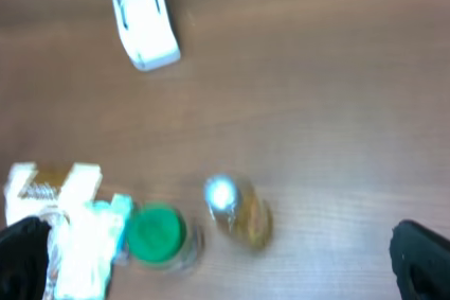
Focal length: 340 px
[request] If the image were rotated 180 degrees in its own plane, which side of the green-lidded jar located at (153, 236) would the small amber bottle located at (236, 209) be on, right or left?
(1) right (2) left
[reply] 2
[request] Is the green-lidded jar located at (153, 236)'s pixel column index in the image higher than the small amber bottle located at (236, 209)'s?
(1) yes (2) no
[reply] 2
